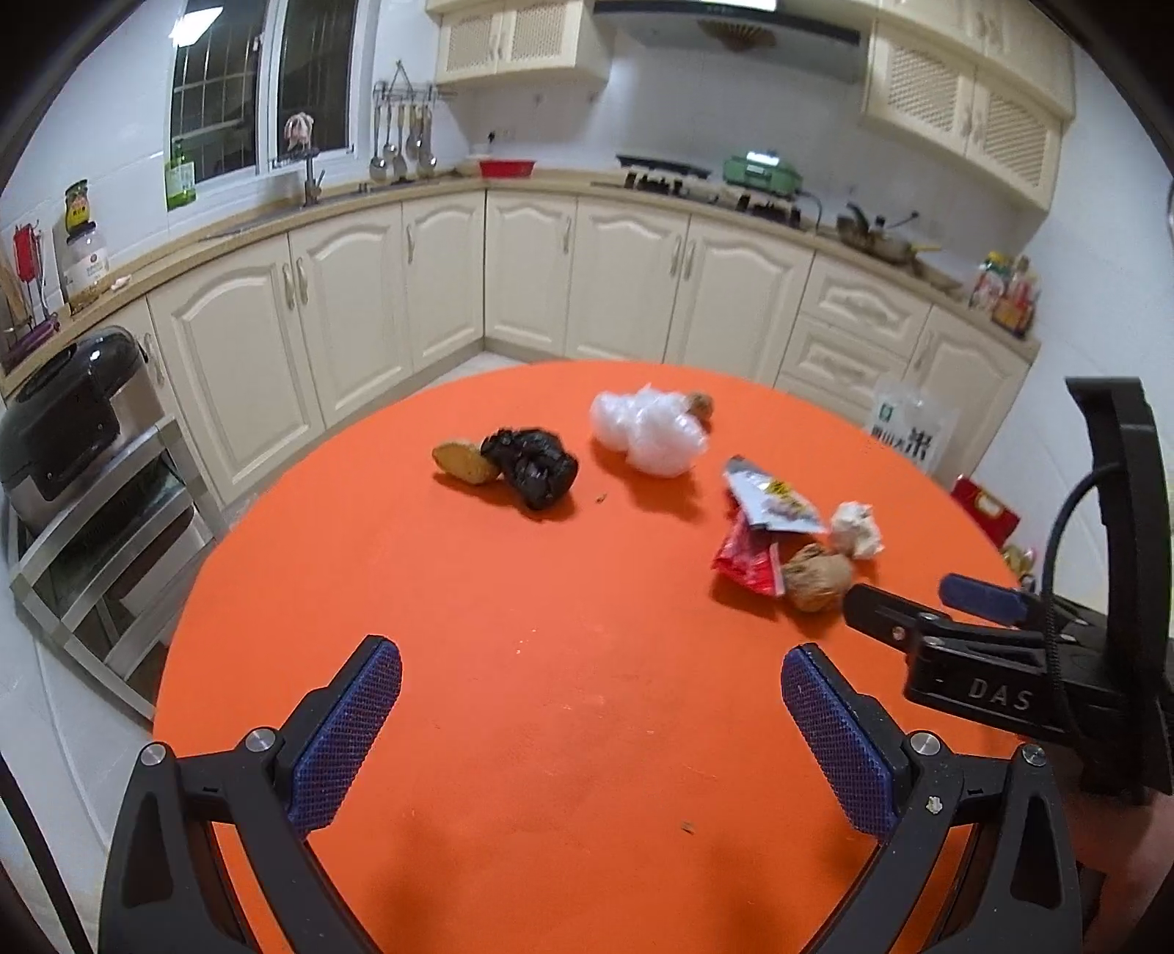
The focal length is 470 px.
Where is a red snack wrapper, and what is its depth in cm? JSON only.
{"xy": [748, 558], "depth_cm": 26.4}
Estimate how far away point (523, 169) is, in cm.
157.2
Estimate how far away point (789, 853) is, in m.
0.153
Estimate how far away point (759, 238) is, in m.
1.270
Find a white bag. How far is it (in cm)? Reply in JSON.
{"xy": [650, 425], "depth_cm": 30.4}
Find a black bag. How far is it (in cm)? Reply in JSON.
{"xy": [532, 459], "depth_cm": 29.3}
